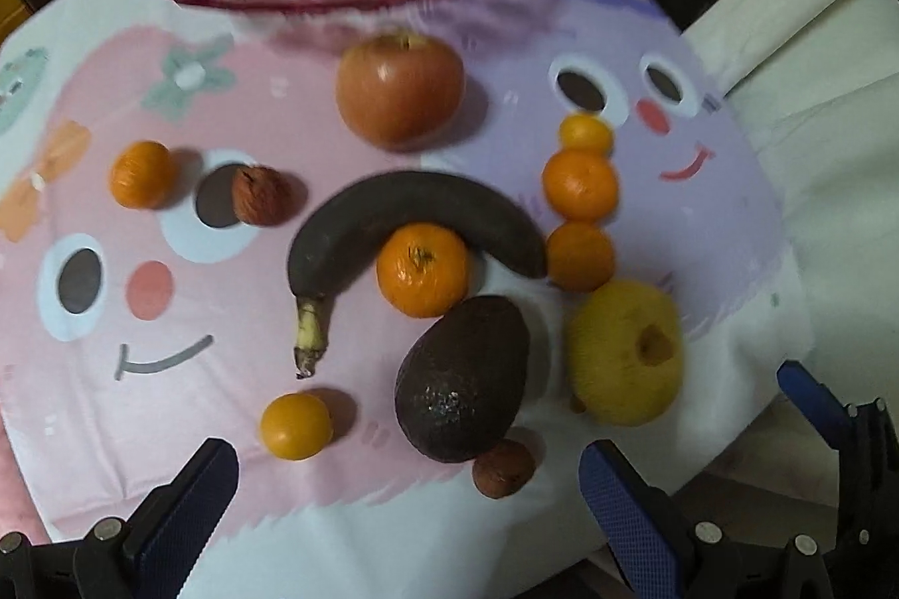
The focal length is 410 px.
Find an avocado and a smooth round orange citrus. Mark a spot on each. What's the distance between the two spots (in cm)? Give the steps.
Avocado: at (459, 385), depth ≈ 16.5 cm
Smooth round orange citrus: at (297, 424), depth ≈ 18.1 cm
Gap across the image ≈ 7.5 cm
Depth gap = 18.1 - 16.5 = 1.6 cm
Straight-line distance = sqrt(gap across the image^2 + depth gap^2) = sqrt(7.5^2 + 1.6^2) = 7.7 cm
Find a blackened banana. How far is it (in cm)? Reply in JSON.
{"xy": [341, 238], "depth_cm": 18.8}
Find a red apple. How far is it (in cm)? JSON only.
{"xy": [400, 85], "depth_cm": 16.7}
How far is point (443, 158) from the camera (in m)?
0.220
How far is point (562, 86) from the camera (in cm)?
23.3
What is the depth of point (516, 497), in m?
0.214
